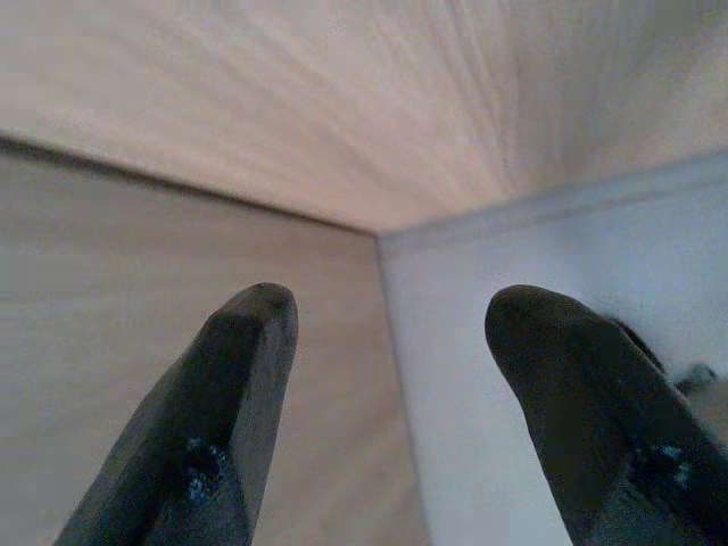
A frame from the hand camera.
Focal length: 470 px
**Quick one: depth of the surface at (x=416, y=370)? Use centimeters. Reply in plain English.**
From the viewpoint of this photo, the surface at (x=416, y=370) is 74.6 cm away.

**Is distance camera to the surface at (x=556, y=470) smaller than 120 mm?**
Yes.

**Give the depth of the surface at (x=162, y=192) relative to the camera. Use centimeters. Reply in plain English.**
The camera sees the surface at (x=162, y=192) at a depth of 34.1 cm.

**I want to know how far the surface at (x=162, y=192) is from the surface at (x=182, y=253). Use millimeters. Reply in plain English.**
Measured in 3D, the distance from the surface at (x=162, y=192) to the surface at (x=182, y=253) is 48 mm.

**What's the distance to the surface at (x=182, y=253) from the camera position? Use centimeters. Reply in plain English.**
Along the camera's viewing axis, the surface at (x=182, y=253) is 35.6 cm out.

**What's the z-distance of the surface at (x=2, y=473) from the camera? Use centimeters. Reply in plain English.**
Measured from the camera, the surface at (x=2, y=473) is 22.5 cm away.

